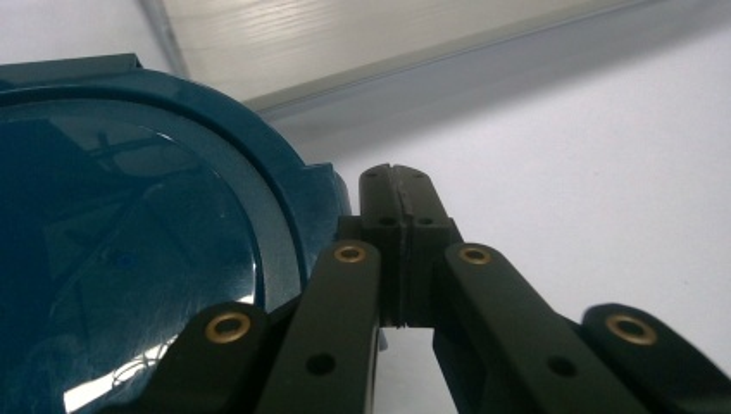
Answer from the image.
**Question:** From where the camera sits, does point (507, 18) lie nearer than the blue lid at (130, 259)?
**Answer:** no

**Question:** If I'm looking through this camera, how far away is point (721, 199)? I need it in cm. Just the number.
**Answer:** 19.4

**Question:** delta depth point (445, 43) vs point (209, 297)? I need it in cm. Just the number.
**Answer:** 12.7

